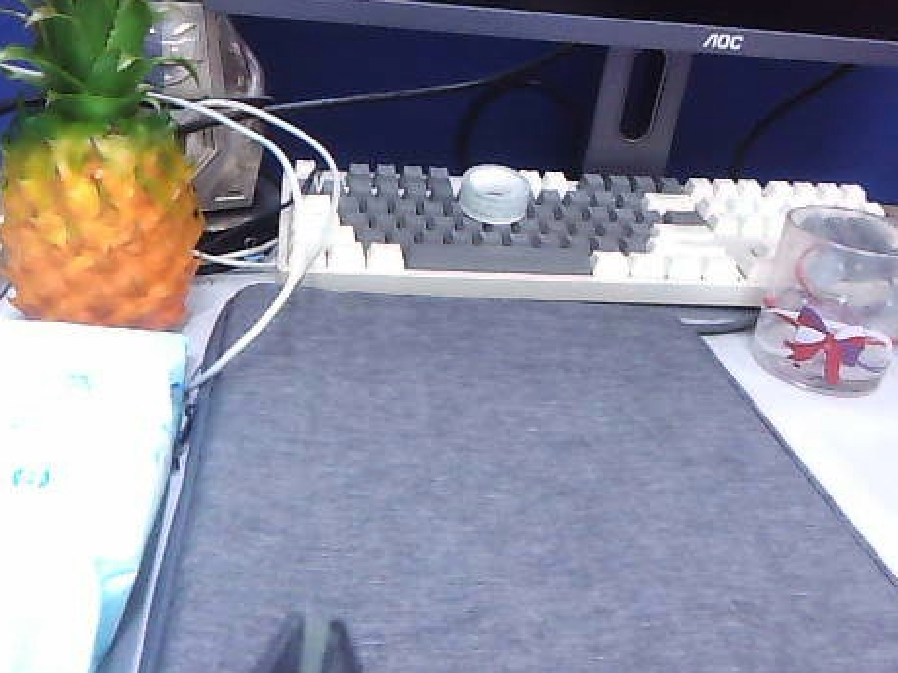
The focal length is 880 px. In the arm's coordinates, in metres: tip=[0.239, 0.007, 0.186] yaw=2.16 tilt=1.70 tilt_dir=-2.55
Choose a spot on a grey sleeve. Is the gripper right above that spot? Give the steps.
Grey sleeve: pixel (541, 531)
Spot straight below the gripper: below the image
Error right in the image ≈ 0.071 m
Error up in the image ≈ 0.207 m
Image right, in the arm's axes = (cos(yaw), sin(yaw)) = (cos(2.16), sin(2.16)) = (-0.556, 0.831)
Image up, in the arm's axes = (-sin(yaw), cos(yaw)) = (-0.831, -0.556)
Move = error right × image right + error up × image up = 0.071 × (-0.556, 0.831) + 0.207 × (-0.831, -0.556) = (-0.211, -0.056) m
Goal = tip + move = (0.239, 0.007) + (-0.211, -0.056) = (0.028, -0.049) m
Distance to move = √((-0.211)² + (-0.056)²) = 0.218 m
Lined up (within 0.02 m)? 0.218 ≥ 0.02, so no
